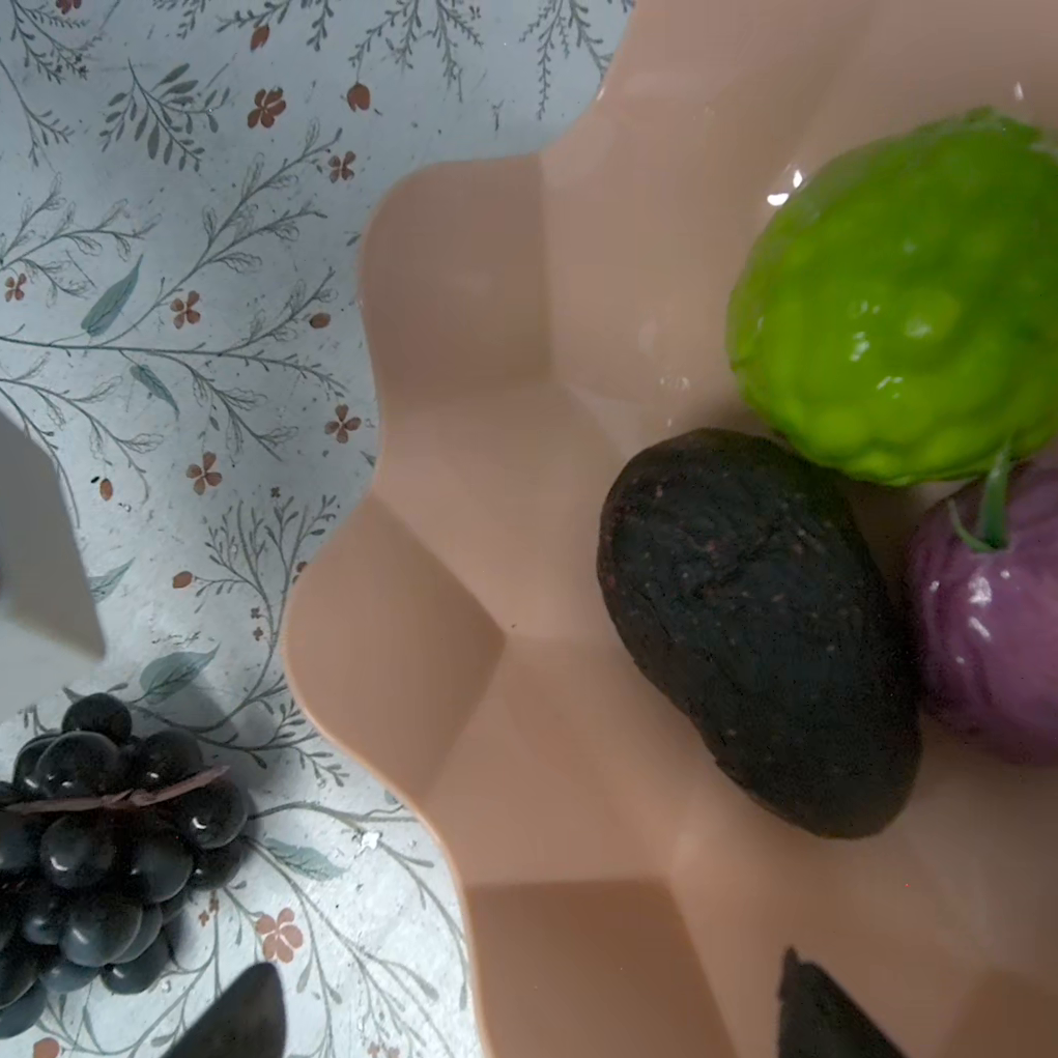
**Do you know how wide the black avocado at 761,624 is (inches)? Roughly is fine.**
2

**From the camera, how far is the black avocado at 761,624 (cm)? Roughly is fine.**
14

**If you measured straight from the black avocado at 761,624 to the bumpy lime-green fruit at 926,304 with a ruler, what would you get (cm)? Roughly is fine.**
6

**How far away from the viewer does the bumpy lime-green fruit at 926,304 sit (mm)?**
121

